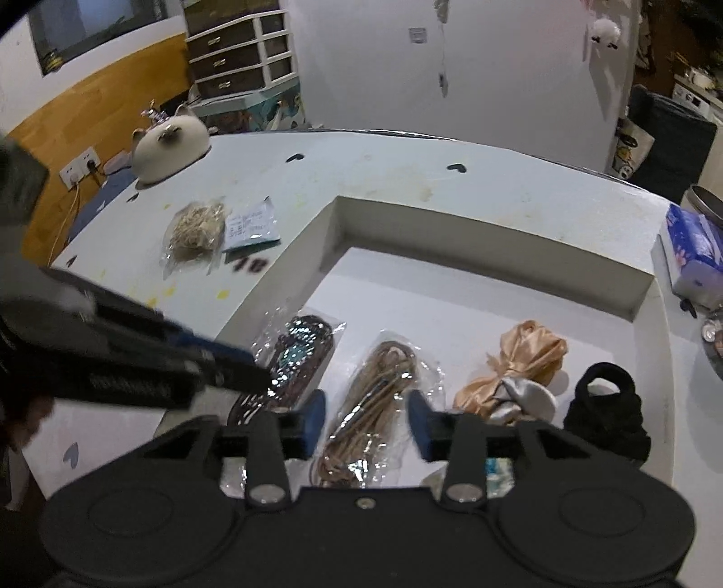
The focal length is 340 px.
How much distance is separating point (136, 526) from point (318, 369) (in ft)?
0.692

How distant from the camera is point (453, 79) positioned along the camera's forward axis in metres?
0.862

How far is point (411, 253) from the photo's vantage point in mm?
321

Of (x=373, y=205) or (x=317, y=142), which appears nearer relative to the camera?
(x=373, y=205)

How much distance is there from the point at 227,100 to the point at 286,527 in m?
1.216

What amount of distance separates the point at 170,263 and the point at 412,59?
0.988 m

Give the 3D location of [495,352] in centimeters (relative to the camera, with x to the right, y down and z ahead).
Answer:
(9.8, 3.0, 24.6)

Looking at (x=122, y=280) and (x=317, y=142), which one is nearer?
(x=122, y=280)

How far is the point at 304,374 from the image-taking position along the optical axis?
24.5cm

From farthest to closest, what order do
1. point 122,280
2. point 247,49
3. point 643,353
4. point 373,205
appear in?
point 247,49
point 122,280
point 373,205
point 643,353

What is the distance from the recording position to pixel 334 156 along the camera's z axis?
48.2 cm

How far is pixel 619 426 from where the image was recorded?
0.546ft

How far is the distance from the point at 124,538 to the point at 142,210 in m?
0.609

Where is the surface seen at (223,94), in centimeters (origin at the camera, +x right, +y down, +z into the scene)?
(-51.8, -78.9, 94.0)

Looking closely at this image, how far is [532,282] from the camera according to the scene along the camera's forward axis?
282mm

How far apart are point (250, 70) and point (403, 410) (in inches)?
45.42

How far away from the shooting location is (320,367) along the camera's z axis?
25.4 cm

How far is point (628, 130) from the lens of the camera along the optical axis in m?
0.729

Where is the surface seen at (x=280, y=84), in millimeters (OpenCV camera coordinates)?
(-308, -815, 965)

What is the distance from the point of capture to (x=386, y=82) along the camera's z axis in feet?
3.143

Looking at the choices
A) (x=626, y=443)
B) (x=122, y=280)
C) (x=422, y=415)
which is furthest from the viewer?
(x=122, y=280)

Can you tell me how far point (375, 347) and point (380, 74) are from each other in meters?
1.087

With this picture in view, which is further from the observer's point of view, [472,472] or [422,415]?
[422,415]
